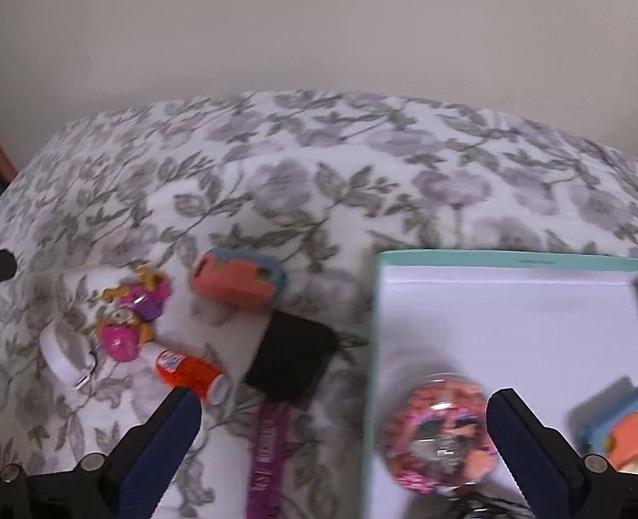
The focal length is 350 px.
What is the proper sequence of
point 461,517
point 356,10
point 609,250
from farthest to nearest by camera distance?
1. point 356,10
2. point 609,250
3. point 461,517

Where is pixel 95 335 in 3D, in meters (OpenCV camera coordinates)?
(-0.204, 0.064, 0.262)

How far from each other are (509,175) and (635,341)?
19.0cm

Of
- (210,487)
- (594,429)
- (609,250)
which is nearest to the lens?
(594,429)

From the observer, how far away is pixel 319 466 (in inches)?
7.03

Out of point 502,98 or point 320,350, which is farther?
point 502,98

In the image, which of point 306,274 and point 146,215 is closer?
point 306,274

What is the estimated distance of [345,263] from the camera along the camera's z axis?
0.260 meters

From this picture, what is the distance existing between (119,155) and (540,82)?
575 millimetres

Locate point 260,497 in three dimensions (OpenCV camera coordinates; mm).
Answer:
(-36, 136, 164)

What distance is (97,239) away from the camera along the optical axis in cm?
33.8

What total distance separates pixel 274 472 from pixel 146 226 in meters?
0.270

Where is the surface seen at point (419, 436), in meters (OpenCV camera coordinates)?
(0.052, 0.092, 0.159)

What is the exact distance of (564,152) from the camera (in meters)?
0.299

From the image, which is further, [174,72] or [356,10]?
[174,72]

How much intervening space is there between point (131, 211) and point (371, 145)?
0.889ft

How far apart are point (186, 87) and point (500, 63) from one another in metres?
0.471

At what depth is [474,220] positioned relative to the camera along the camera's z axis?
10.36 inches

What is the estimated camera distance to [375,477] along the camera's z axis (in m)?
0.167

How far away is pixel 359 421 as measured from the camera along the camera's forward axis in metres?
0.191

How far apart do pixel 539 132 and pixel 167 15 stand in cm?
55.4

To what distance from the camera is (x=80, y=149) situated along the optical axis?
50.7cm

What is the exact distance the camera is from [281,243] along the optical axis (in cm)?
28.1
